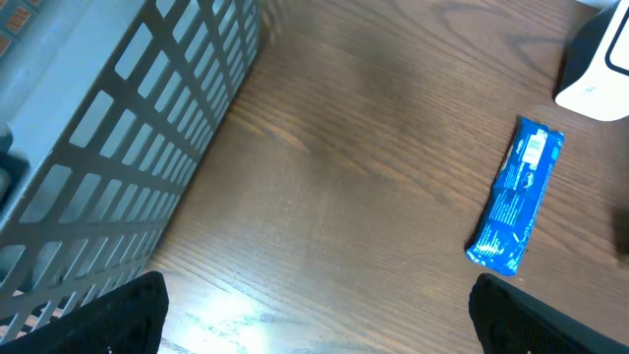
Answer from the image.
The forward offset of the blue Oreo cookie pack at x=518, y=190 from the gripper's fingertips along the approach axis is 0.257 m.
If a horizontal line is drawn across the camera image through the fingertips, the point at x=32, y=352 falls below it.
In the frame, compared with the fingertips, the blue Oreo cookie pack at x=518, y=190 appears higher.
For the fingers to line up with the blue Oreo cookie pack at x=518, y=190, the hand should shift 0.237 m to the right.
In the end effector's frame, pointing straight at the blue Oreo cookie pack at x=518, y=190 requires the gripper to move down.
